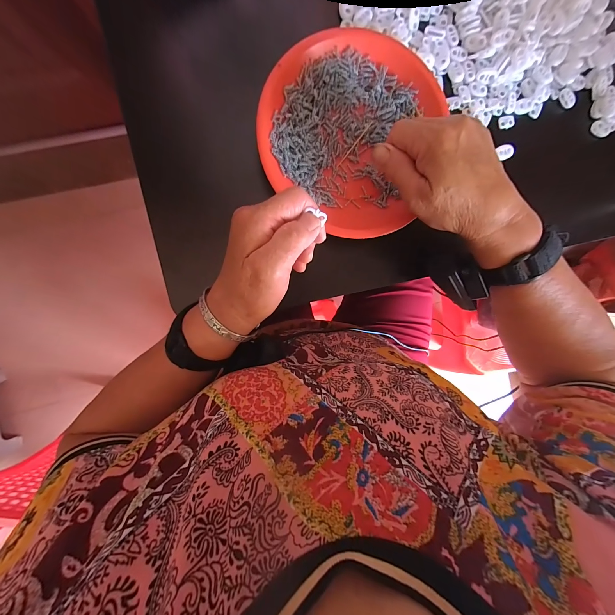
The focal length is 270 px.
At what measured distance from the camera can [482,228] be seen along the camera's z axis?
221 millimetres

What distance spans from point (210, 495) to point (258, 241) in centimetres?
15.6

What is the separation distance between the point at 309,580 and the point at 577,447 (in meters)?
0.212

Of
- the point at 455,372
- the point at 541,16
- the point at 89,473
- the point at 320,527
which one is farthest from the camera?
the point at 455,372

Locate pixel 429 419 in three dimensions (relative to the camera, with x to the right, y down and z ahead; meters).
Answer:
(0.089, 0.081, 0.197)

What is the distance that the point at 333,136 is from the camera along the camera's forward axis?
28.7cm

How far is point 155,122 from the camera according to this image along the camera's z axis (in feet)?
1.420

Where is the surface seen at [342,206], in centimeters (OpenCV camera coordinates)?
(3.9, -11.1, 29.8)

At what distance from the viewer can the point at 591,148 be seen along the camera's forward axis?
35.1 centimetres

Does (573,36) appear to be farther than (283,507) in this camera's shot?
Yes

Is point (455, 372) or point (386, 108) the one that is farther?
point (455, 372)

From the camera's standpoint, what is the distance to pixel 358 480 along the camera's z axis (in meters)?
0.172

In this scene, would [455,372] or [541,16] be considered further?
[455,372]

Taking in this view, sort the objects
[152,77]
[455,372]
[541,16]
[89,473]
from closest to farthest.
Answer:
[89,473] < [541,16] < [152,77] < [455,372]

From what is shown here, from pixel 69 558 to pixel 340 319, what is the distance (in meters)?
0.459

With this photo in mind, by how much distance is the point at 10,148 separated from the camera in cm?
109.5

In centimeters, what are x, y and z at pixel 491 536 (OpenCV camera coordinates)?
(9.3, 11.5, 13.7)

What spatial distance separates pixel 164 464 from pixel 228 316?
0.105 m

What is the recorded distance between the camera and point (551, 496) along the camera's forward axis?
166 mm

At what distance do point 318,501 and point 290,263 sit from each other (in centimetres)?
14.9

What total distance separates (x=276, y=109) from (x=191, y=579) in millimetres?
349

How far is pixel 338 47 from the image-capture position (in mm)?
266

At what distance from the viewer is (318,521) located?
152 mm
